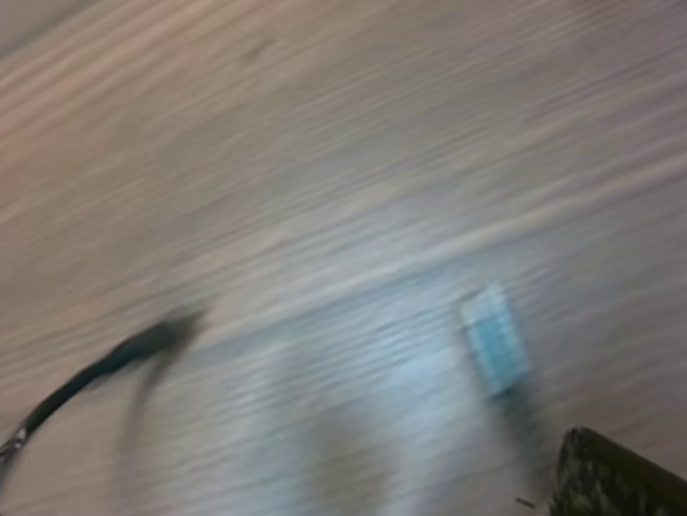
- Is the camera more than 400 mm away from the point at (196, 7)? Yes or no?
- No.
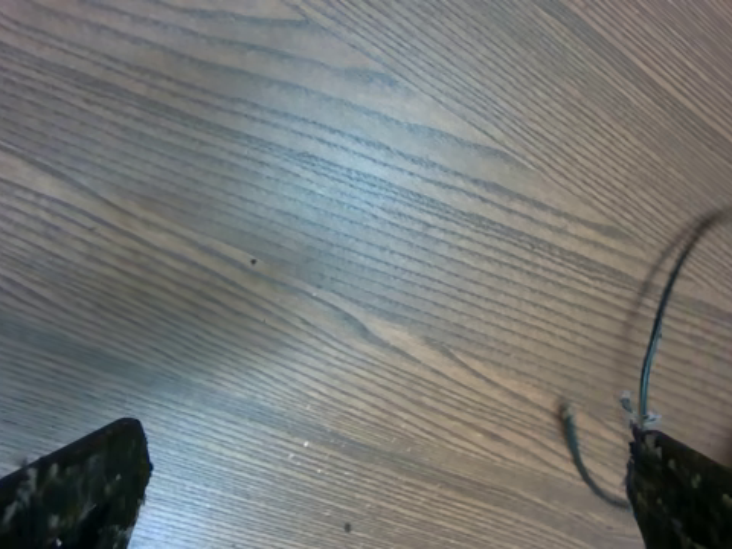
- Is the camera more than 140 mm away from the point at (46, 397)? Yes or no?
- Yes.
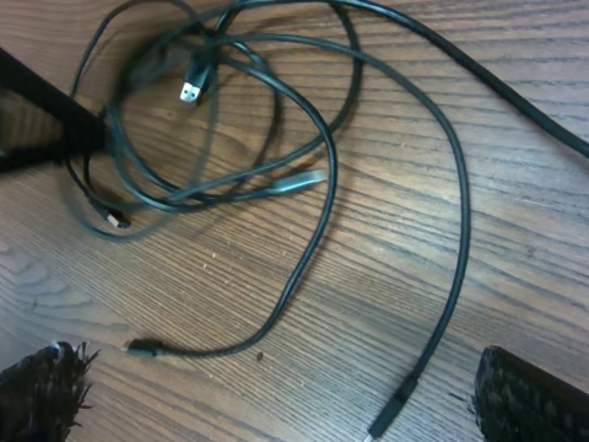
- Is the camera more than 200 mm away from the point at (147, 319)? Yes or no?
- Yes.
